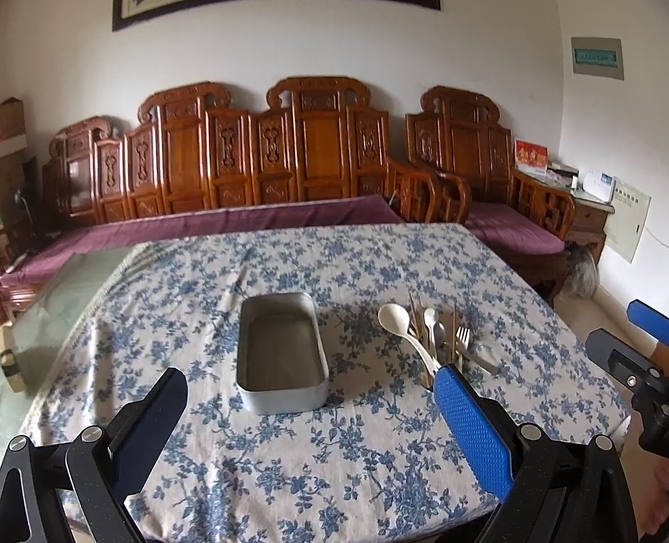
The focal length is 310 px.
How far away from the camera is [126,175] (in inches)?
51.14

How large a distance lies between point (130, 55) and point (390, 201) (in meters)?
1.62

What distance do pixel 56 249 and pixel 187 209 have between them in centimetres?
76.9

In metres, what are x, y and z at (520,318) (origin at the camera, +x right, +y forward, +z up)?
(0.393, 0.549, -0.093)

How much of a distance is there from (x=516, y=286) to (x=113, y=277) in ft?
3.38

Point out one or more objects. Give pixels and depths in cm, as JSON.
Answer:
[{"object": "bench", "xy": [199, 223], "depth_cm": 124.8}]

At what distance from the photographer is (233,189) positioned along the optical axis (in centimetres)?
142.3

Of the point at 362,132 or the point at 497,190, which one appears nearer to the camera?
the point at 362,132

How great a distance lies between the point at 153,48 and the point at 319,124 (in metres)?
1.03

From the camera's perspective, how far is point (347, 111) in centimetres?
137.3

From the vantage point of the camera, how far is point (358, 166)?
4.827ft

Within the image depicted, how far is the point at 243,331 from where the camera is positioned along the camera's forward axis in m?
0.46

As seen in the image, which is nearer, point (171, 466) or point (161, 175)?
point (171, 466)

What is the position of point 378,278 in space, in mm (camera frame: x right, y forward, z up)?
(97, 673, -15)

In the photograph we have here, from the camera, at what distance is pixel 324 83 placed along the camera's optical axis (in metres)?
1.31

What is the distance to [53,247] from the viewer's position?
1082 mm

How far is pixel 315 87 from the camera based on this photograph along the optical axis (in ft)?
4.30

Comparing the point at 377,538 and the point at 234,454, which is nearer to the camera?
the point at 377,538
